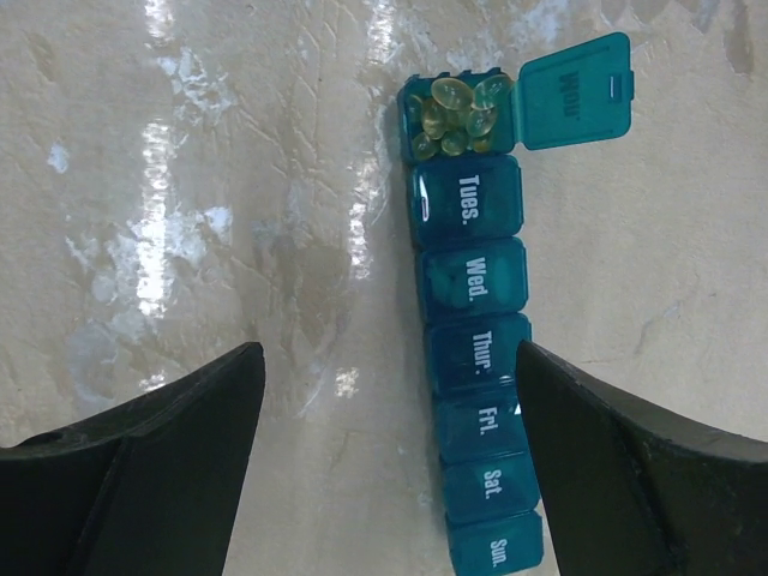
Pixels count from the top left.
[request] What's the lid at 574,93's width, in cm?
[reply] 2.7 cm
